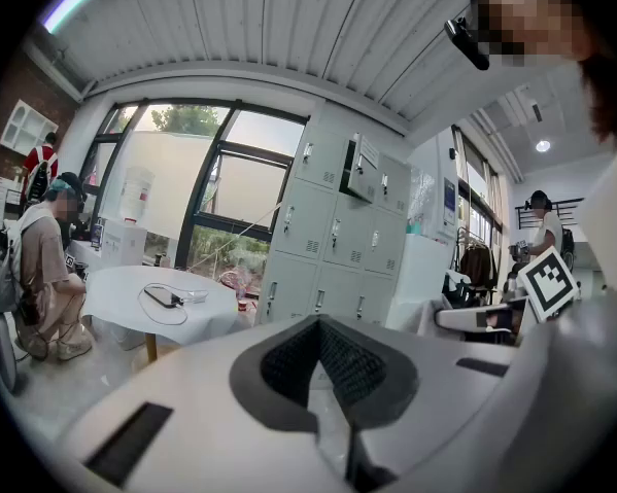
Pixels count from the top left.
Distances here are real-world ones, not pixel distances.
As the crow flies, the spot at column 233, row 114 to the spot at column 204, row 247 is 5.4 ft.
The estimated depth of the spot at column 189, row 164 from the camera is 4.7 ft.
The distance separating the spot at column 398, row 215 and the spot at column 321, row 269 is roughly 2.3 ft.
In this image, the depth of the spot at column 321, row 269 is roughly 3.1 ft.
The distance between the lens and the spot at column 398, row 215 is 3.4 ft.
Along the camera's viewing axis, the spot at column 204, row 247 is 5.1 ft out.
As for the spot at column 360, row 255 and the spot at column 255, row 213, the farther away is the spot at column 255, row 213.
